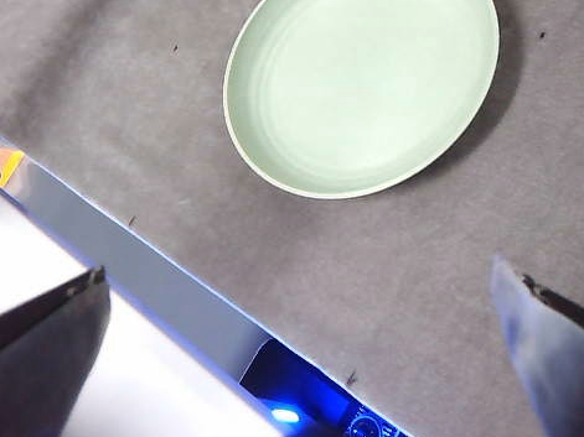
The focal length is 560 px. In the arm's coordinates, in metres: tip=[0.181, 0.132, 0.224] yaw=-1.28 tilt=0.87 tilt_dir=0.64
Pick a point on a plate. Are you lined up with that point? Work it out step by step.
Plate: at (362, 64)
Where the gripper would land, going straight down: (446, 370)
Gap right in the image ≈ -0.037 m
Gap up in the image ≈ 0.207 m
Image right, in the arm's axes = (cos(yaw), sin(yaw)) = (cos(-1.28), sin(-1.28)) = (0.287, -0.958)
Image up, in the arm's axes = (-sin(yaw), cos(yaw)) = (0.958, 0.287)
Move = gap right × image right + gap up × image up = -0.037 × (0.287, -0.958) + 0.207 × (0.958, 0.287) = (0.188, 0.095) m
Target = tip + move = (0.181, 0.132) + (0.188, 0.095) = (0.369, 0.227) m
Distance to move = √(0.188² + 0.095²) = 0.211 m
Lined up (within 0.02 m)? 0.211 ≥ 0.02, so no
